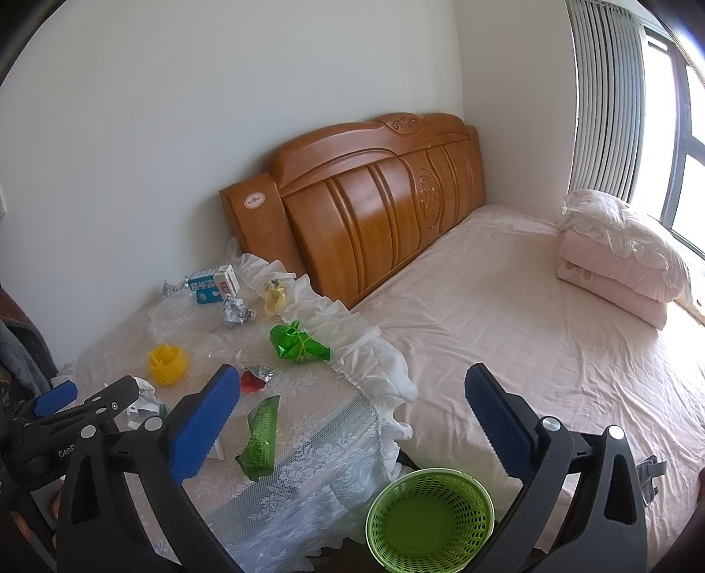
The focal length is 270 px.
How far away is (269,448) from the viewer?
0.887 feet

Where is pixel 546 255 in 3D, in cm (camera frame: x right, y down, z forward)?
(91.9, -16.3, 103.7)

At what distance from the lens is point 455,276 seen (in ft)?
3.298

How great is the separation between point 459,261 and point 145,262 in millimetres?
1118

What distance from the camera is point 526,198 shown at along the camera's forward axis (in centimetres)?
135.3

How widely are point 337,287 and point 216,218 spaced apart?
1.377 ft

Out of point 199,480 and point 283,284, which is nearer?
point 199,480

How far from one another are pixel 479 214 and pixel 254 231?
1.247m

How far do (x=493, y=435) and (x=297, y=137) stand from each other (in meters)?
0.829

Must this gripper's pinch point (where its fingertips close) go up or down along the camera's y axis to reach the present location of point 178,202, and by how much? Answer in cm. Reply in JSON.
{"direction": "up", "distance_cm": 26.4}

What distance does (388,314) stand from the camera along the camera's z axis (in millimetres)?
888

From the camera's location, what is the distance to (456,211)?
1.268 metres

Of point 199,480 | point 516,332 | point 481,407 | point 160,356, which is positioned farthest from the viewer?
point 516,332

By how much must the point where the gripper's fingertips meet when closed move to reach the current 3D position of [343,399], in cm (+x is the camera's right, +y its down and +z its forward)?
(-1.1, 10.9, 21.7)

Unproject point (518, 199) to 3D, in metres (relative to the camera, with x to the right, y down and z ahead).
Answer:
(1.039, -0.563, 1.394)

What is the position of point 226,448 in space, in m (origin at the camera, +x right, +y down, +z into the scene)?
(-0.168, 0.213, 0.293)

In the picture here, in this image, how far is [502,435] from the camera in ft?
0.242

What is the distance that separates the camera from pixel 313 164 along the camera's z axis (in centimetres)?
72.3

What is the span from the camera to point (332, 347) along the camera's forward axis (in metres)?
0.406

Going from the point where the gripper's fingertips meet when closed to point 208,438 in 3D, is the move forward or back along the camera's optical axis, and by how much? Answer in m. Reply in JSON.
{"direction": "back", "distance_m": 0.052}

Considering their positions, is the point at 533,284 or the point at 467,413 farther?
the point at 533,284

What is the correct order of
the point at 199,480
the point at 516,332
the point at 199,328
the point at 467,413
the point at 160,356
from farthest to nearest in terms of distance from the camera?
the point at 516,332 > the point at 467,413 > the point at 199,328 > the point at 160,356 > the point at 199,480

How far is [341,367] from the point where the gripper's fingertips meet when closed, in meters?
0.265

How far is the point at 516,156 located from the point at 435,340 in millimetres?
1290

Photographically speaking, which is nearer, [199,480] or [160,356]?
[199,480]

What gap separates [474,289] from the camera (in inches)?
36.67

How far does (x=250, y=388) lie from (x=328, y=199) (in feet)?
1.925
